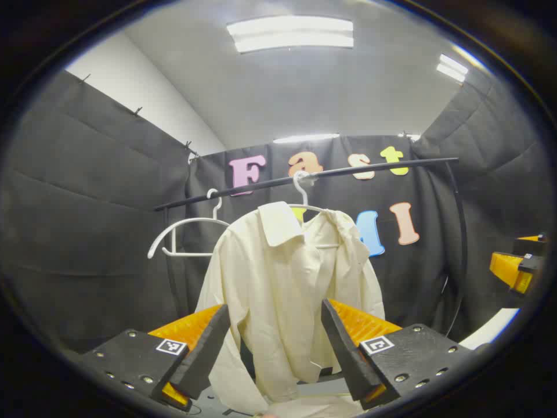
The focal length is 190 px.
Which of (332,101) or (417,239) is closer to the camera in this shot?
(417,239)

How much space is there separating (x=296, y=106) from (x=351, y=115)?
0.845 meters

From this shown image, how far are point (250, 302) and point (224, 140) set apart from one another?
9.953 feet

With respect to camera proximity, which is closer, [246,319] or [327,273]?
[246,319]

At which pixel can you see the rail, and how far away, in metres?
(312, 175), 0.419 metres

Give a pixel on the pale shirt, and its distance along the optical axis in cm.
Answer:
(285,291), 29.7 cm

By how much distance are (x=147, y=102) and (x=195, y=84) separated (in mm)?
882

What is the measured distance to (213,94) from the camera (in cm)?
188.8

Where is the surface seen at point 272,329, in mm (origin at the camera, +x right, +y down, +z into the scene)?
(-9, 243, 265)

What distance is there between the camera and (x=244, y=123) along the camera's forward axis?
98.25 inches

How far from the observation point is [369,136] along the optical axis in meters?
1.163

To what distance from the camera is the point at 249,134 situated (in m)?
2.703

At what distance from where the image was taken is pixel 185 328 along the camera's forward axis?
85 millimetres

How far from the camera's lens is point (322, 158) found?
3.873ft

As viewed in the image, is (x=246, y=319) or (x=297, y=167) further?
(x=297, y=167)

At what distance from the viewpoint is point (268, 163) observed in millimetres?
1271

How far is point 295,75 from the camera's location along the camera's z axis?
1.761 meters

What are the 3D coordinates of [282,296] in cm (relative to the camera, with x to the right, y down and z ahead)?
(0.8, 17.6, 29.6)

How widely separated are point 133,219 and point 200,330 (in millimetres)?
947
